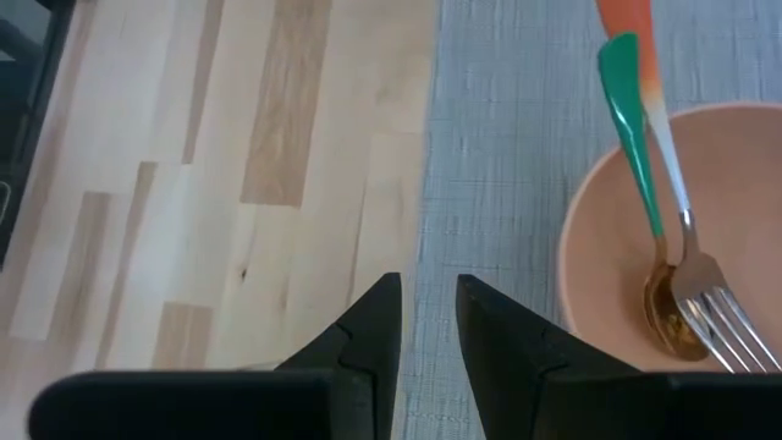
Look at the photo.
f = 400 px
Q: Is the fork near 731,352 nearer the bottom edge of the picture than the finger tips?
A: Yes.
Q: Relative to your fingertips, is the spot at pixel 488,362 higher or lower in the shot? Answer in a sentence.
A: The spot at pixel 488,362 is lower in the shot.
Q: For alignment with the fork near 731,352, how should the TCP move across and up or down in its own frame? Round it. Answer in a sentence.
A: It needs 16 cm to the right and 7 cm down.
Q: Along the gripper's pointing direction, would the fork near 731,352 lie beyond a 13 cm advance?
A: no
